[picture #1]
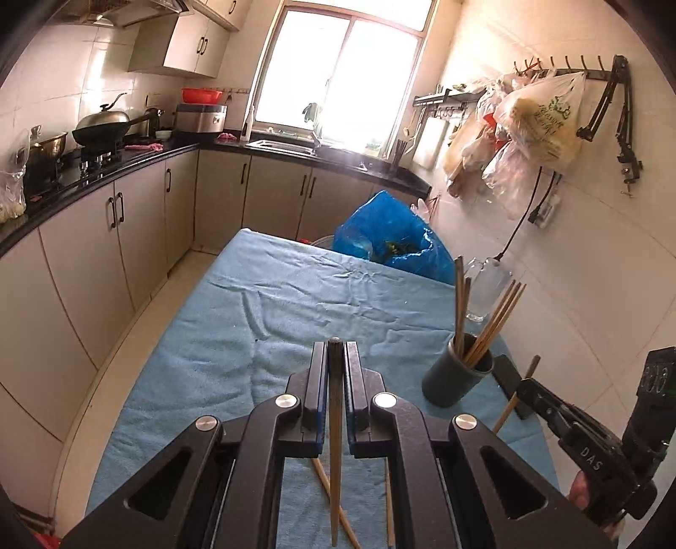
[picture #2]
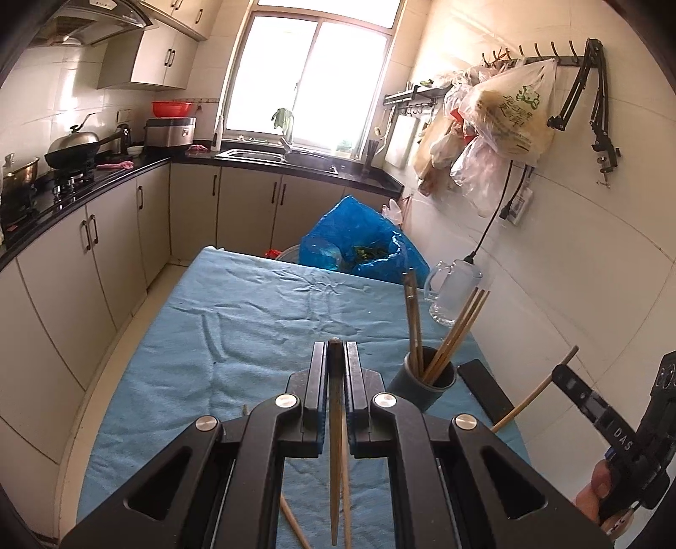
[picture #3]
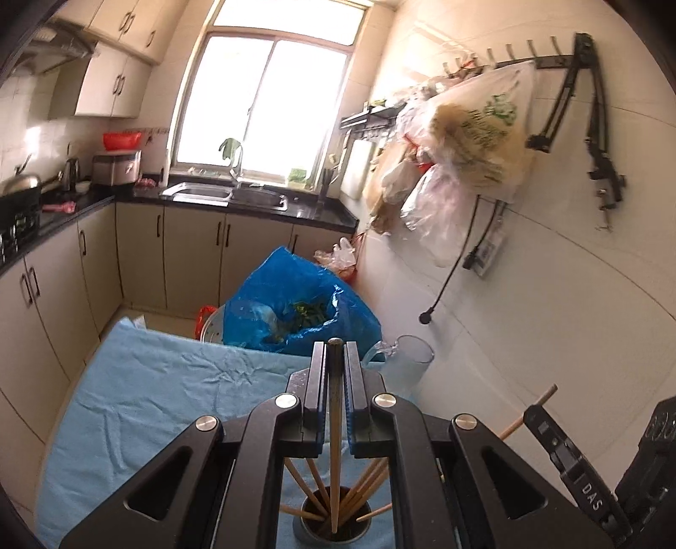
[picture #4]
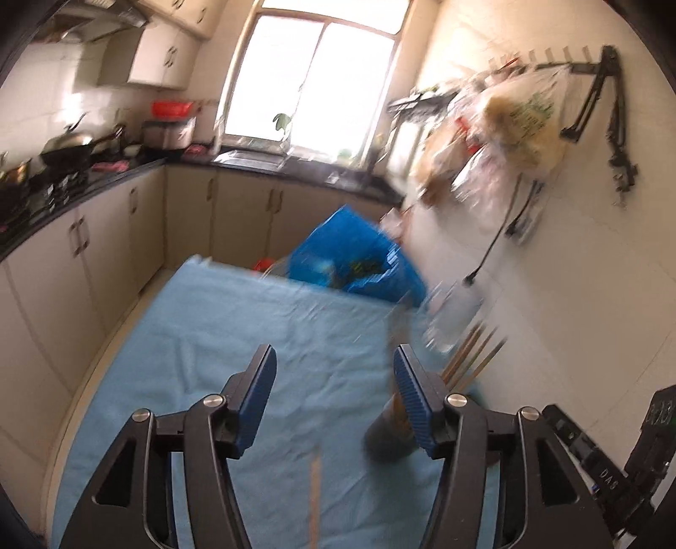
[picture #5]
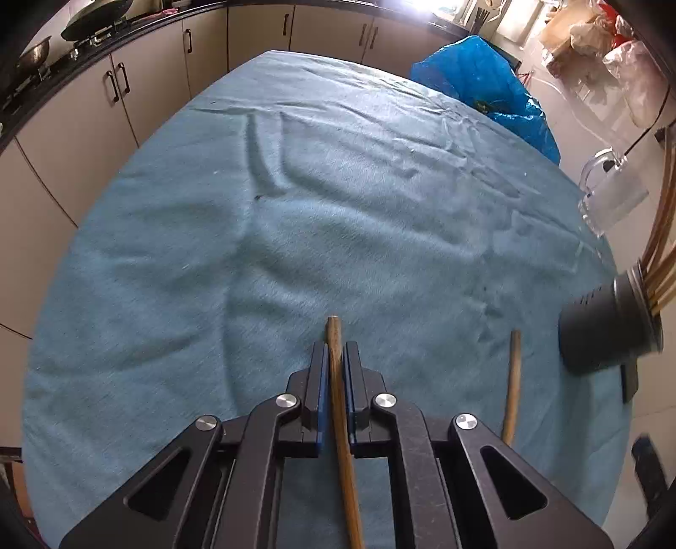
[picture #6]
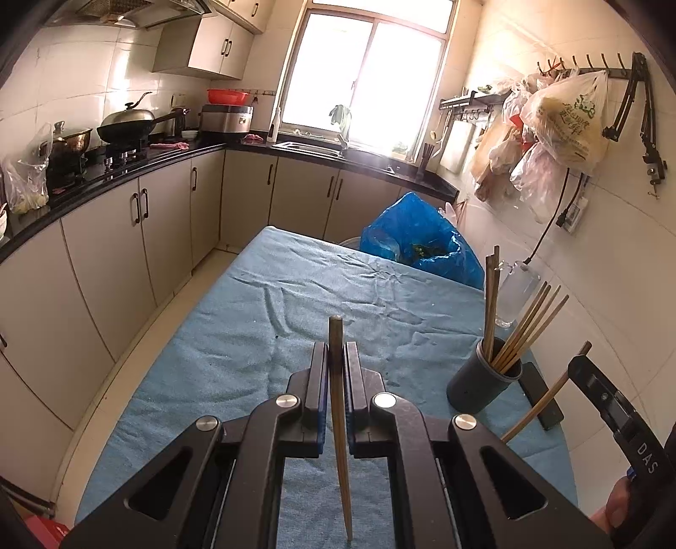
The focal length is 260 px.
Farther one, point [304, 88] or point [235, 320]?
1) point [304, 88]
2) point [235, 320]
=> 1) point [304, 88]
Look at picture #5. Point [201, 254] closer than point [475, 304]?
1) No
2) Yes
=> 2) Yes
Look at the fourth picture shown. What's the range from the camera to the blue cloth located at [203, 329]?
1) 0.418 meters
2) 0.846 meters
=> 1) 0.418 meters
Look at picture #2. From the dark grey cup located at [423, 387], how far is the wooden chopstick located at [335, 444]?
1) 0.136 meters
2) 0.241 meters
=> 2) 0.241 meters
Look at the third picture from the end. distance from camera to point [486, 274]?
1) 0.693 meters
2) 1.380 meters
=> 1) 0.693 meters
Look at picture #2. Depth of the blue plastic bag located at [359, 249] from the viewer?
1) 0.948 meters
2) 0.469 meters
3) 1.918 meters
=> 1) 0.948 meters
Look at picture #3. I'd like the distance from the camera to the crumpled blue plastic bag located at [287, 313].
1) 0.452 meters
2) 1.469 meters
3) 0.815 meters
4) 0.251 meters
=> 3) 0.815 meters
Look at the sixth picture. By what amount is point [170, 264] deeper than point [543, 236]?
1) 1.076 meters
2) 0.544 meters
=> 2) 0.544 meters
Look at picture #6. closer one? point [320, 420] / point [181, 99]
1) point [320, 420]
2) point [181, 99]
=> 1) point [320, 420]
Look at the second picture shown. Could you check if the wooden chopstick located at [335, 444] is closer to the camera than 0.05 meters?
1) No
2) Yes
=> 1) No
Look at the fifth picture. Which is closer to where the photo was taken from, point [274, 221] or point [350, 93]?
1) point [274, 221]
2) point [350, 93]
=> 1) point [274, 221]
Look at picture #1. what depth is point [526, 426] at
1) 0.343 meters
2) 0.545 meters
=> 1) 0.343 meters
